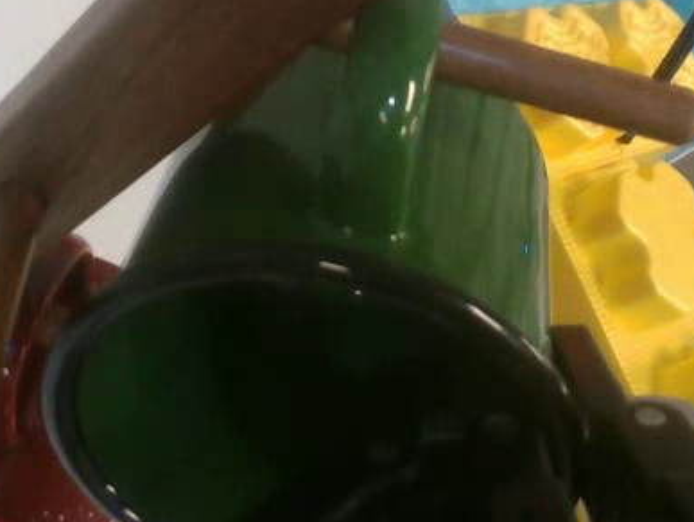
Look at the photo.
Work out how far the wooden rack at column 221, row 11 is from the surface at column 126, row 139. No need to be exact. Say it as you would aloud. Thirty-eight millimetres.
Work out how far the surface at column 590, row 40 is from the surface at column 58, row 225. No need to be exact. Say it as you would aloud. Eight hundred thirty-three millimetres.
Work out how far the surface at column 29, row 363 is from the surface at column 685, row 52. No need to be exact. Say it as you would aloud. Eight hundred thirty-three millimetres.
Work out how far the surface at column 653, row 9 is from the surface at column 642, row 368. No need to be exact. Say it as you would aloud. Four hundred seven millimetres.
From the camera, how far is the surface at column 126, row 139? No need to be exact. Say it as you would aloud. One hundred eighty-nine millimetres.
